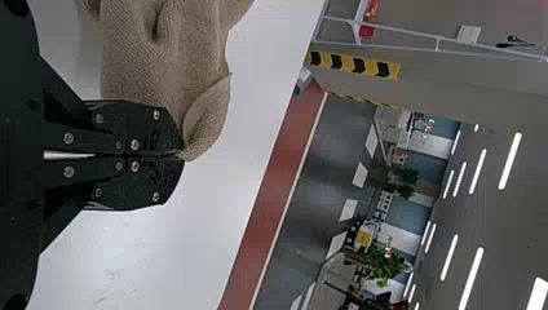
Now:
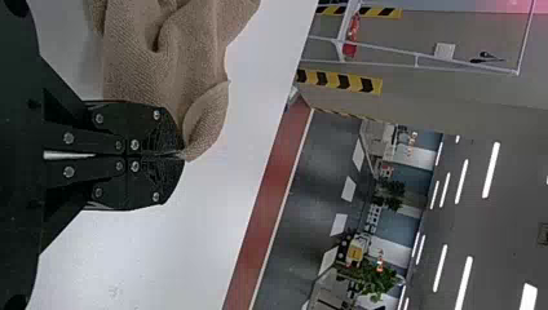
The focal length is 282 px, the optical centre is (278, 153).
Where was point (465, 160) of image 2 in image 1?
[483, 150]
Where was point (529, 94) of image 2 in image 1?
out of view
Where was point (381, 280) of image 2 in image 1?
[389, 266]
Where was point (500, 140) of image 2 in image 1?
[522, 130]
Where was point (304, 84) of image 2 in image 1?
[318, 67]
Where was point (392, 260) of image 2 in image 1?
[400, 247]
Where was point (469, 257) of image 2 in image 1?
[480, 248]
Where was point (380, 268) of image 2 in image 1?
[388, 254]
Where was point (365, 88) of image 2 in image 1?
[381, 73]
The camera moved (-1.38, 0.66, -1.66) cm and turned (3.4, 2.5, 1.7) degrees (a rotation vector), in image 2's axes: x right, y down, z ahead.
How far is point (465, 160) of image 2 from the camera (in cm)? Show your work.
In image 1: (483, 150)
Lens distortion: small
With the camera's turn undone = (483, 150) rotated by (-3.4, -2.5, -1.7) degrees = (465, 161)
Parallax in y = 161 - 160 = 1 px, too small to triangulate
Depth by eye ~ 780.7 cm
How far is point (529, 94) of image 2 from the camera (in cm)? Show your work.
In image 1: out of view, so can't triangulate
Depth by eye ~ 178.0 cm
